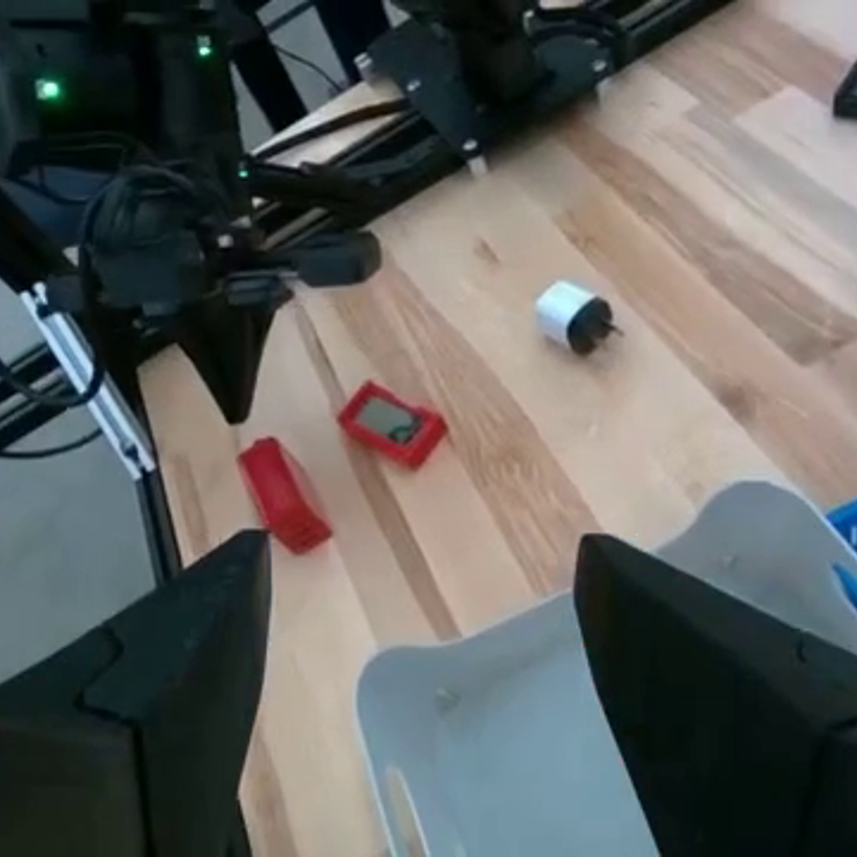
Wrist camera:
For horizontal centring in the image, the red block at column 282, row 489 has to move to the right.
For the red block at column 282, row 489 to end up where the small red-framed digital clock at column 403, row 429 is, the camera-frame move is 3 in right, 1 in up and 1 in forward.
